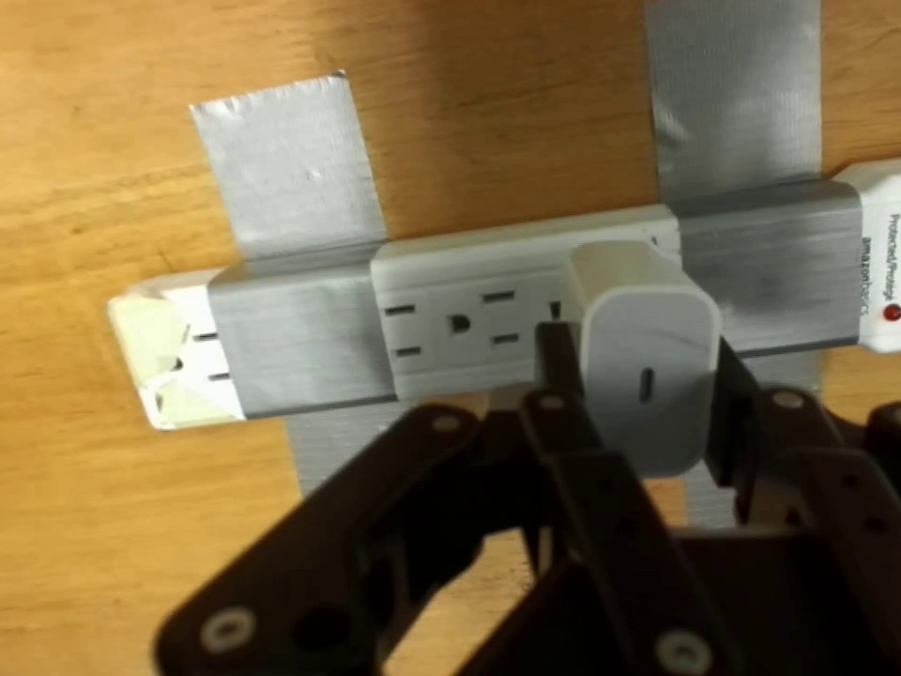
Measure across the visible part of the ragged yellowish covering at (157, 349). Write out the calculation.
Actual size ≈ 4.2 cm
Endpoints: (128, 294), (198, 425)
Size in pixels = √((198 - 128)² + (425 - 294)²) = 149 px
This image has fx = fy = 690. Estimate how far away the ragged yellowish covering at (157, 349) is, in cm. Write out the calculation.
Distance from the camera = focal length · actual size / size in pixels = 690 · 4.2 / 149 = 19.4 cm
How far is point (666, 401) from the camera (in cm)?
14.5
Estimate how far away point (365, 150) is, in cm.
20.2
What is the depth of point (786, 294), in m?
0.19
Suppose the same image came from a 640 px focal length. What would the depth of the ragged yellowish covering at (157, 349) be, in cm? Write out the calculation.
Distance from the camera = focal length · actual size / size in pixels = 640 · 4.2 / 149 = 18.0 cm
